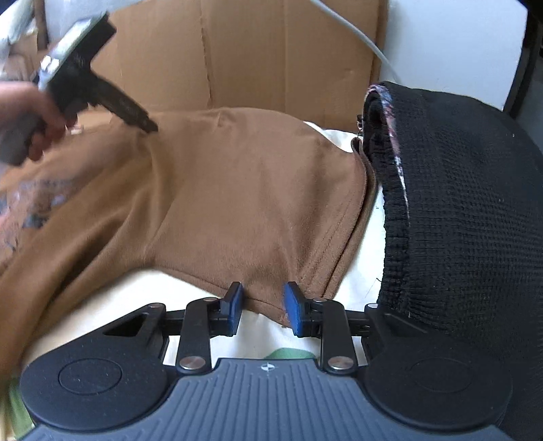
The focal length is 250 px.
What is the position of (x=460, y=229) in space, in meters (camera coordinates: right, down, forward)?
(0.071, -0.001, 0.077)

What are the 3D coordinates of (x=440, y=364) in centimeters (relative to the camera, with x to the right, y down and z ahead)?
(4.4, 3.5, 4.8)

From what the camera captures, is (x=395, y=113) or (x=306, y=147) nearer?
(x=395, y=113)

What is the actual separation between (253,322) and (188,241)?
0.229 ft

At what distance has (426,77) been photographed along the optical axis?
0.727 feet

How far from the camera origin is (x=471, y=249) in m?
0.07

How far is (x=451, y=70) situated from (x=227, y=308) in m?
0.35

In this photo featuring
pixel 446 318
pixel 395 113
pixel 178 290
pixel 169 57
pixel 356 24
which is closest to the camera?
pixel 446 318

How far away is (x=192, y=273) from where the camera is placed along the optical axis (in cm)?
15.1

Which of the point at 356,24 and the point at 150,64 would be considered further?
the point at 150,64

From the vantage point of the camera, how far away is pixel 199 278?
150mm

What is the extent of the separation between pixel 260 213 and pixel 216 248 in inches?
1.66

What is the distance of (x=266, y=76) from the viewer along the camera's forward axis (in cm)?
29.1

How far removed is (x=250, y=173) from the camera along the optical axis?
0.678 ft

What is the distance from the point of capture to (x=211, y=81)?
0.32 meters

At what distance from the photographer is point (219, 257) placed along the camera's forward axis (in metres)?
0.16

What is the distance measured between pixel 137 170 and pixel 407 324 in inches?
9.13

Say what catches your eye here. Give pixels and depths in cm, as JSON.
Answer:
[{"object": "brown garment", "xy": [238, 190], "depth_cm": 19.2}, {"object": "cardboard wall", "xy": [272, 54], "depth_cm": 26.5}, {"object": "black knit garment", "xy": [468, 210], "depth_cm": 7.8}]
